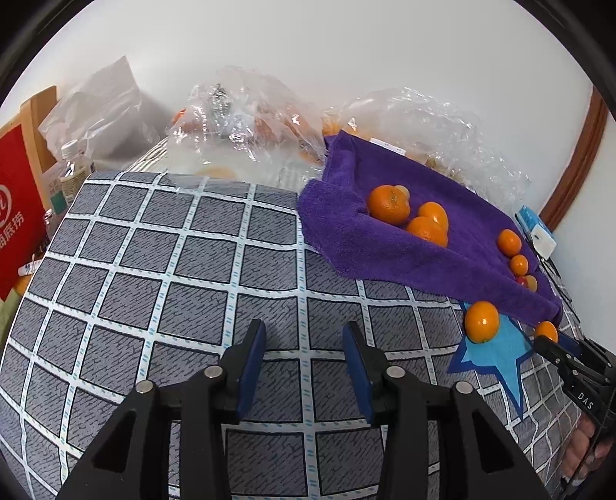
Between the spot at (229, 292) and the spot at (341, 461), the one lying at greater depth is the spot at (229, 292).
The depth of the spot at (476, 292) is 16.5cm.
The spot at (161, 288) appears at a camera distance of 12.2cm.
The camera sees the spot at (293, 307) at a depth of 13.5cm.
